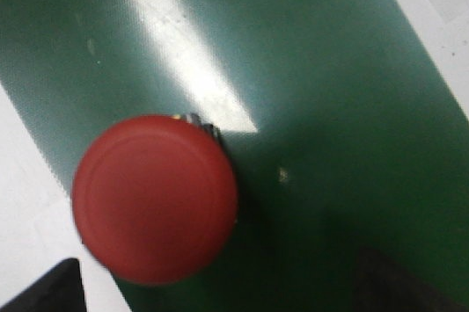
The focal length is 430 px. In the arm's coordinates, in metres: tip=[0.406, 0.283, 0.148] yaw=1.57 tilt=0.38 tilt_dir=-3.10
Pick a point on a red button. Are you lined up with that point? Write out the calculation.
Red button: at (154, 194)
Going straight down, the gripper lands at: (228, 252)
Error right in the picture ≈ -0.014 m
Error up in the picture ≈ 0.027 m
Picture right, in the arm's axes = (cos(yaw), sin(yaw)) = (cos(1.57), sin(1.57)) = (0.001, 1.000)
Picture up, in the arm's axes = (-sin(yaw), cos(yaw)) = (-1.000, 0.001)
Move = error right × picture right + error up × picture up = -0.014 × (0.001, 1.000) + 0.027 × (-1.000, 0.001) = (-0.027, -0.014) m
Goal = tip + move = (0.406, 0.283) + (-0.027, -0.014) = (0.379, 0.269) m
Length of the move = √((-0.027)² + (-0.014)²) = 0.030 m
Lined up (within 0.02 m)? 0.030 ≥ 0.02, so no
